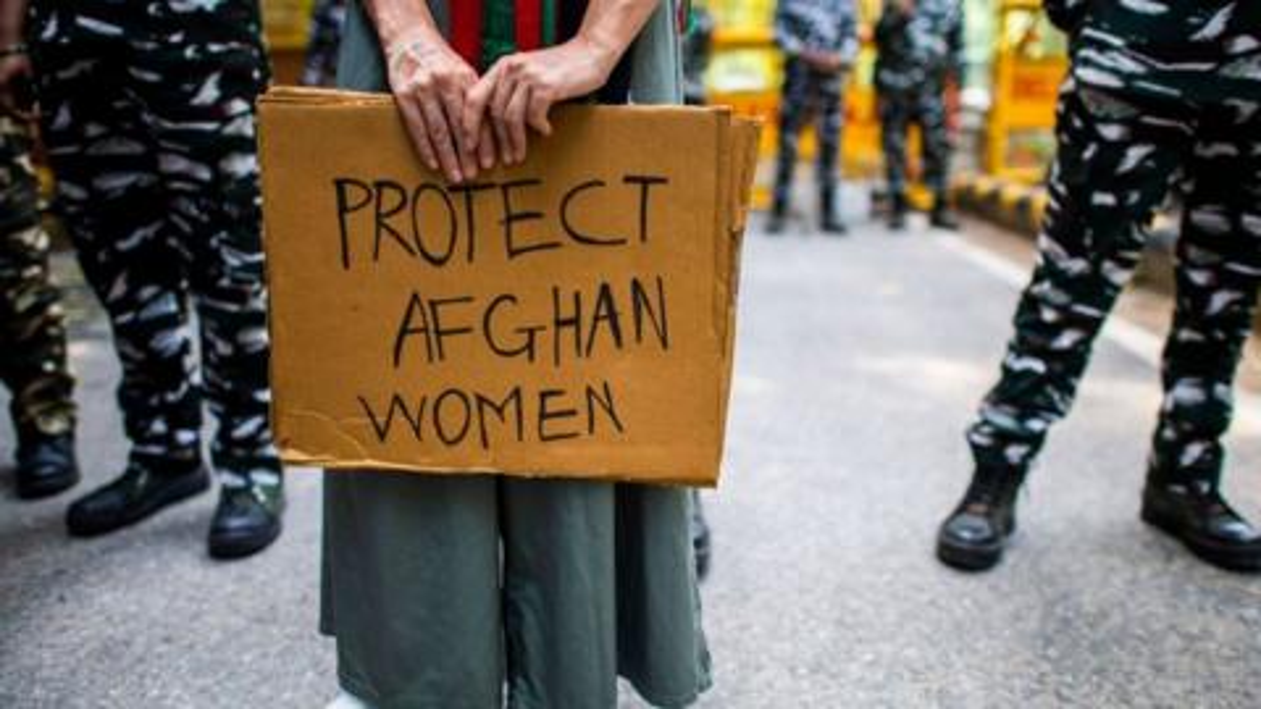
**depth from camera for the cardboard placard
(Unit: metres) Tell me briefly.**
Estimated at 1.72 m.

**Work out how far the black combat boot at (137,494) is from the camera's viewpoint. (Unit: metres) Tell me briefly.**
Depth: 2.65 m.

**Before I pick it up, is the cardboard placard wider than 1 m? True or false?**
false

